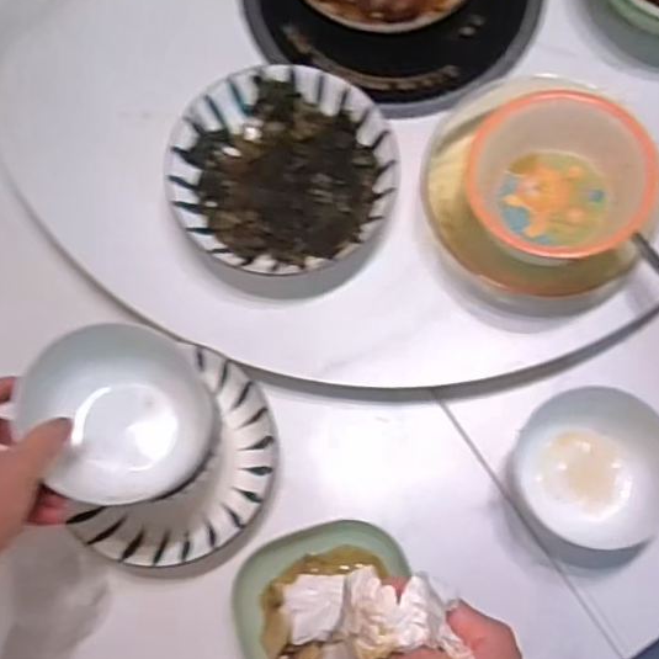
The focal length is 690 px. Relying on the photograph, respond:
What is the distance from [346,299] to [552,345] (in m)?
0.175

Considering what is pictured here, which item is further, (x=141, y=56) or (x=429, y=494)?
(x=141, y=56)

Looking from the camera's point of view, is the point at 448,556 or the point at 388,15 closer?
the point at 448,556

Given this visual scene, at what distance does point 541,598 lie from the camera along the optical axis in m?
0.523

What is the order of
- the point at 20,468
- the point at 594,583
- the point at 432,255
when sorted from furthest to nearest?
the point at 432,255, the point at 594,583, the point at 20,468

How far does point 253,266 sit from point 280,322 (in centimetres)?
4.9

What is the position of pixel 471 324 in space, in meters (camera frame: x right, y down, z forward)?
(0.119, -0.001, 0.584)

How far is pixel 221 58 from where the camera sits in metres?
0.687

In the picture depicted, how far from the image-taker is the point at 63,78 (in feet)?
2.287

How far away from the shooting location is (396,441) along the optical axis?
1.907ft

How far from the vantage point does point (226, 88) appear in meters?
0.631

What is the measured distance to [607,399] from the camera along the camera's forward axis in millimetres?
551

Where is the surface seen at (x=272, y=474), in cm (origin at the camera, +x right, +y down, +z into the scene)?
(-4.4, 11.7, 54.3)

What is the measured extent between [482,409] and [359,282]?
14.8cm

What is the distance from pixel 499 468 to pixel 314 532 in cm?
16.4

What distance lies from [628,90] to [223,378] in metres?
0.438

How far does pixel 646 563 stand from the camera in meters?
0.531

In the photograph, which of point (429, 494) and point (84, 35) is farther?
point (84, 35)

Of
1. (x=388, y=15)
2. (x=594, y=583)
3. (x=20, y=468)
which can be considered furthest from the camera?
(x=388, y=15)

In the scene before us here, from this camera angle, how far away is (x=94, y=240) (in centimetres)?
64.7

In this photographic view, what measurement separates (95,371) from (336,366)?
18.7cm

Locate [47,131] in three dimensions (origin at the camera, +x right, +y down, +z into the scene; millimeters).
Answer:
(-246, -166, 688)

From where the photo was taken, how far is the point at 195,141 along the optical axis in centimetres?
62.3
